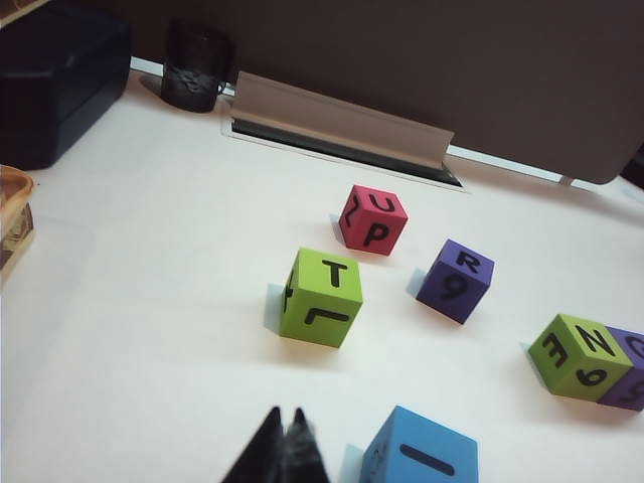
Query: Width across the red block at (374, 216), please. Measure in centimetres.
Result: ~6.9 cm.
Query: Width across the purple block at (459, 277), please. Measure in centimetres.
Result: ~5.1 cm.
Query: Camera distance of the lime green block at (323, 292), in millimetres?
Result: ~324 mm.
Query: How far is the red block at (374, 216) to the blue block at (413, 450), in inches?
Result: ~10.1 in.
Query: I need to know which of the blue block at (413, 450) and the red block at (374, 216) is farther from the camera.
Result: The red block.
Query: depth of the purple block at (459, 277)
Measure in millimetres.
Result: ~418 mm.
